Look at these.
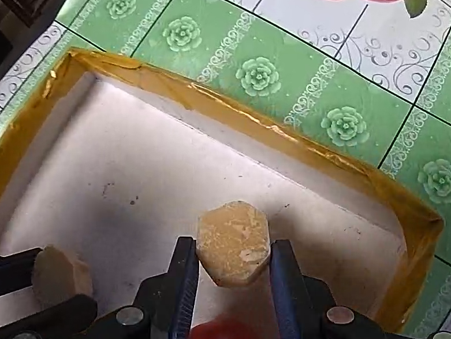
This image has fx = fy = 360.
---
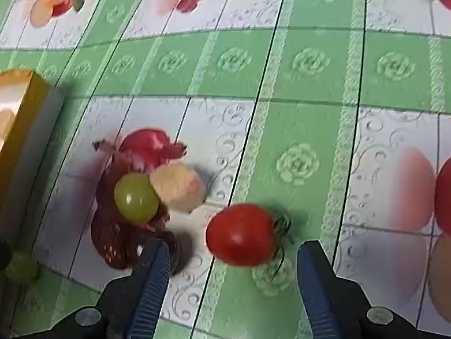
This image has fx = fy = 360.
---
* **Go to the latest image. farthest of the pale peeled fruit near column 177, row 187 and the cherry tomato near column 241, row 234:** The pale peeled fruit
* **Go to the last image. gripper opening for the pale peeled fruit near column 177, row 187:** 25 millimeters
